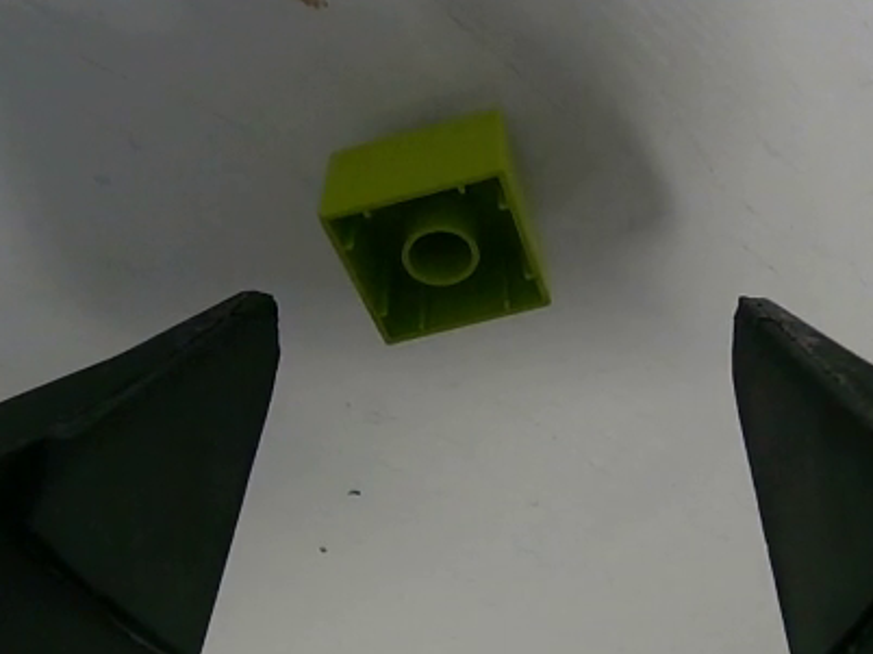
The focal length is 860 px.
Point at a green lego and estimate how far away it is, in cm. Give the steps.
Location: (424, 211)
Endpoints: (401, 133), (453, 326)
Size in pixels = √((453 - 401)² + (326 - 133)²) = 200 px
True size ≈ 3.6 cm
Depth = focal length × true size / size in pixels = 860 × 3.6 / 200 = 15.5 cm
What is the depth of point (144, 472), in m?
0.100
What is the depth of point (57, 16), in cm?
13.7
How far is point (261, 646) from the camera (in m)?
0.261
